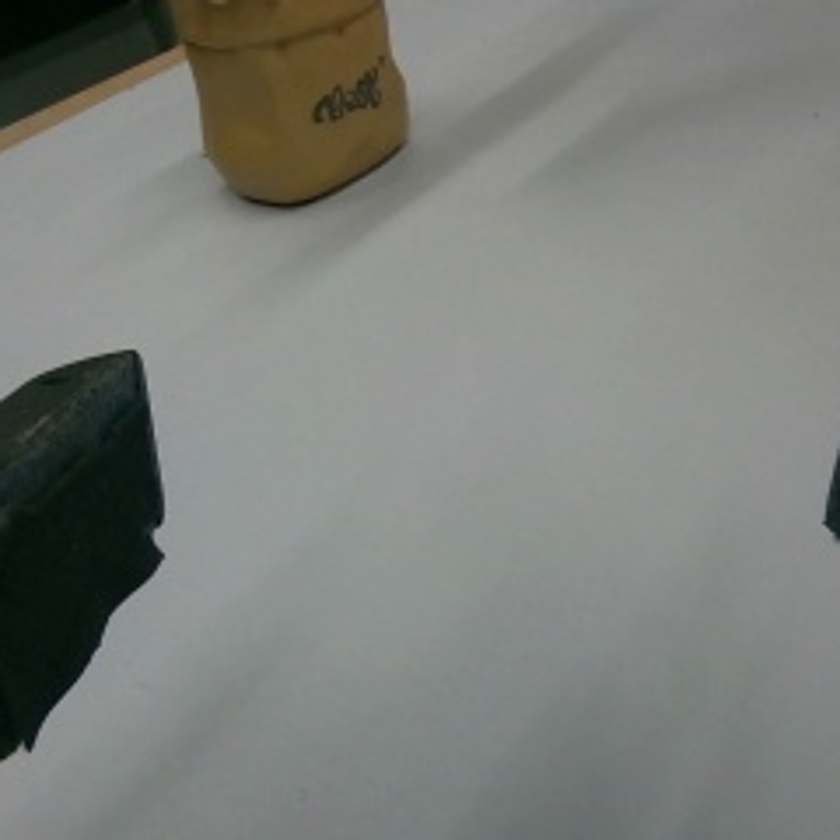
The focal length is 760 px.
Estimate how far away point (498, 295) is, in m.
0.24
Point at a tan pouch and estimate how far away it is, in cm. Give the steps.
Position in the image: (302, 106)
Edge pixels: (201, 101), (404, 101)
Span in pixels = 404 - 201 = 203 px
Real span ≈ 7.8 cm
Depth = focal length * real span / span in pixels = 760 * 7.8 / 203 = 29.2 cm
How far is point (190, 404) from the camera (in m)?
0.22
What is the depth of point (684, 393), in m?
0.20
